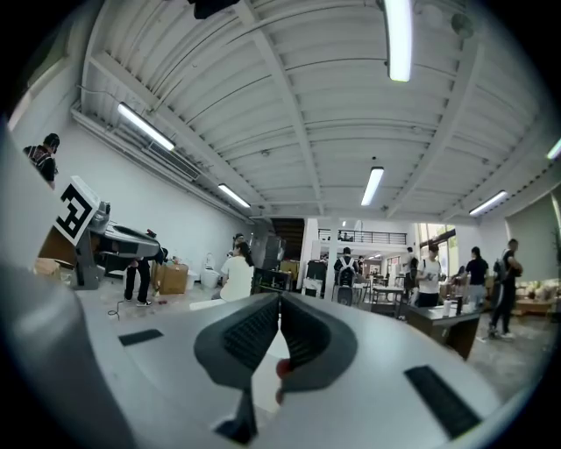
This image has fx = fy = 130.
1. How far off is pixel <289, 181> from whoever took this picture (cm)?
That's 283.9cm.
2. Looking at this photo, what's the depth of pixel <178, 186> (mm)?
Roughly 2769mm.
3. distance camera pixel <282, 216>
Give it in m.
4.166m, roughly.
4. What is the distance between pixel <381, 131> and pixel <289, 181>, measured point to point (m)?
approx 1.962m
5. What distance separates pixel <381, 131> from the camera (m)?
It's 1.221m away.
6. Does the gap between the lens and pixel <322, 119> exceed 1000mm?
yes
